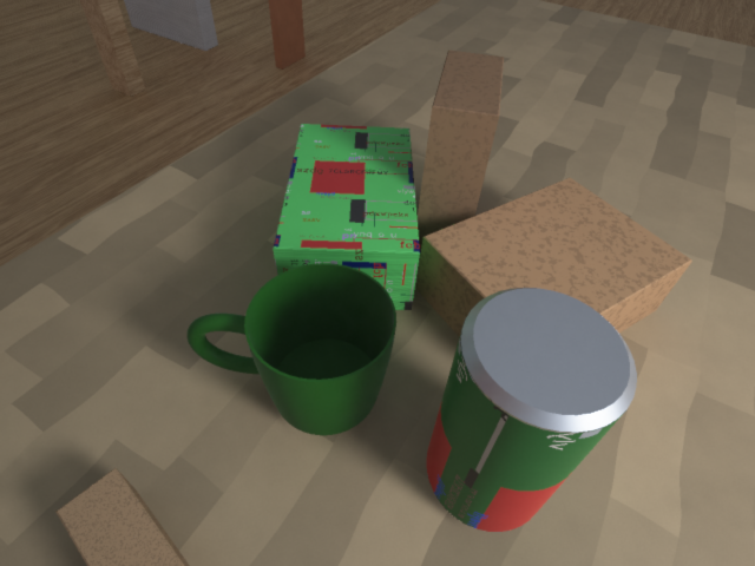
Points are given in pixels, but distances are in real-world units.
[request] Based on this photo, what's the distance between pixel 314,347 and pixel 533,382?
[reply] Approx. 17.5 cm
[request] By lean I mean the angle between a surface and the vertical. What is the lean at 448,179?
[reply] Approx. 0°
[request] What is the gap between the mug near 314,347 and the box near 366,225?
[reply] Approx. 2.5 cm
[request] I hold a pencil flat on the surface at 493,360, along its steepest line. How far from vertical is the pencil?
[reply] Approx. 90°
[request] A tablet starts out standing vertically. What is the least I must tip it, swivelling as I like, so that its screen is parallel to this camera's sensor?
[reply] Approx. 47°
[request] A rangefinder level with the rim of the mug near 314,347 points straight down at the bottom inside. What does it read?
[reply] Approx. 6.4 cm
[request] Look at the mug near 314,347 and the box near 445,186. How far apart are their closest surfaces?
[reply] Approx. 10.3 cm
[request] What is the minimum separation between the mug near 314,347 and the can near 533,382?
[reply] Approx. 3.4 cm
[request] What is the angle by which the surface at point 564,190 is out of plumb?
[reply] Approx. 90°
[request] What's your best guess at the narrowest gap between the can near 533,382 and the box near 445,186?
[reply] Approx. 13.9 cm
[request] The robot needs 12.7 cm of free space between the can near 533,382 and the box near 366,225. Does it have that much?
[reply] No
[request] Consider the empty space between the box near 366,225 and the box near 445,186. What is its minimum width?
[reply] Approx. 0.4 cm
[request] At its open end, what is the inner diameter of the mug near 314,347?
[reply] Approx. 7.6 cm
